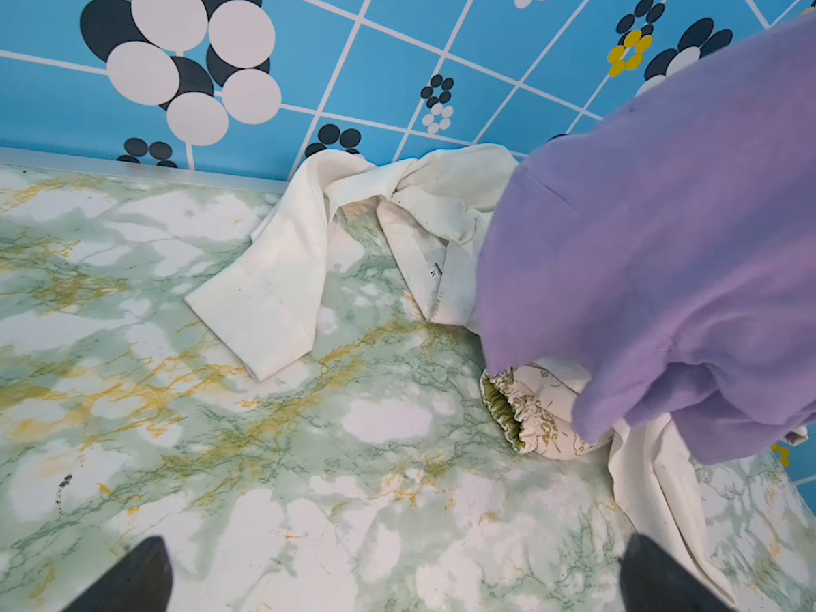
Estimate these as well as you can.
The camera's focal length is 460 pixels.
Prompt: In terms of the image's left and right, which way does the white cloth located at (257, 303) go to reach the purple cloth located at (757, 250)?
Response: Right

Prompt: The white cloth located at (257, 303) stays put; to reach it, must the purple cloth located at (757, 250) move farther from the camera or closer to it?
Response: Farther

